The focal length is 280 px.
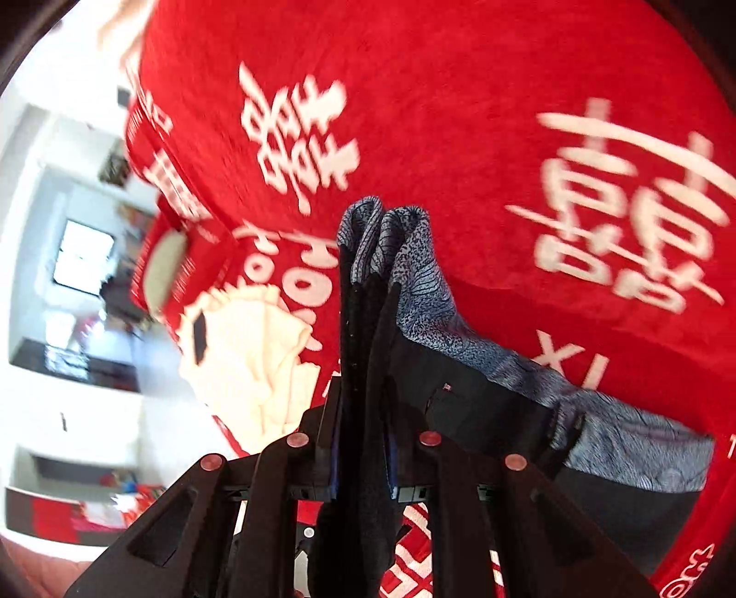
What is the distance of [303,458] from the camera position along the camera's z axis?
0.07 m

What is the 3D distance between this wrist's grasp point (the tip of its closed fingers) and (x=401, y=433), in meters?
0.05

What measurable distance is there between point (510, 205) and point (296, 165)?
25.9cm

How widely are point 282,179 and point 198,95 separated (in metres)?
0.20

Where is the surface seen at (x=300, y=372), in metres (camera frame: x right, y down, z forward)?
(-0.105, 0.100, 0.468)

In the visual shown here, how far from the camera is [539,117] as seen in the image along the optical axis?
0.12 m

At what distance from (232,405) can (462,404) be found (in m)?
0.53

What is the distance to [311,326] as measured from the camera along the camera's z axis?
494 mm

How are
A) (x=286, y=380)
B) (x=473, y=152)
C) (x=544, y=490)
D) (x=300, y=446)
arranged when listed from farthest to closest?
(x=286, y=380), (x=473, y=152), (x=300, y=446), (x=544, y=490)

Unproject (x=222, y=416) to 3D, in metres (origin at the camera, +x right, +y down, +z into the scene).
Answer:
(-0.332, 0.247, 0.591)

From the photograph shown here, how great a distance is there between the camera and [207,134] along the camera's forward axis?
36.0 cm

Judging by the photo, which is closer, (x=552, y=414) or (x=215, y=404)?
(x=552, y=414)

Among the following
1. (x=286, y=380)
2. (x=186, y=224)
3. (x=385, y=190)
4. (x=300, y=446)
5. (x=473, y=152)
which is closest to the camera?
(x=300, y=446)

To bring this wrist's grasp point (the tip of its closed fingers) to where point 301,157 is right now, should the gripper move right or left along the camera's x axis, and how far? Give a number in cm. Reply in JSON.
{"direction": "left", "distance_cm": 7.4}

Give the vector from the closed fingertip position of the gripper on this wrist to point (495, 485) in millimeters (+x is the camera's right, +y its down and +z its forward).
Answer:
(35, 10, -69)

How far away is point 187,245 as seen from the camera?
106.8 centimetres

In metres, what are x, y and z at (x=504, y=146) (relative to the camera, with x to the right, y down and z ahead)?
(0.098, -0.115, 0.153)

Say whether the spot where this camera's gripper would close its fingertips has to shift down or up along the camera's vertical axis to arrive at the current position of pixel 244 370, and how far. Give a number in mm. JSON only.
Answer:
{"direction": "down", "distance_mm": 85}

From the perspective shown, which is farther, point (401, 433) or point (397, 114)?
point (397, 114)

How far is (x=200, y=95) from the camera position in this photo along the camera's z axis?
266 mm

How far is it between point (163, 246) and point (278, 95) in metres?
1.17

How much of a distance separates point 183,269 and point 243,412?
798mm

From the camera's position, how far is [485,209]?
0.21 metres

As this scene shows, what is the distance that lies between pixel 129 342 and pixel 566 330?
4.91 meters

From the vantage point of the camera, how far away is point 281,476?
0.200ft

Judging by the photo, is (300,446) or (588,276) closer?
(300,446)

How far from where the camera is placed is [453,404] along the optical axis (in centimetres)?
22.7
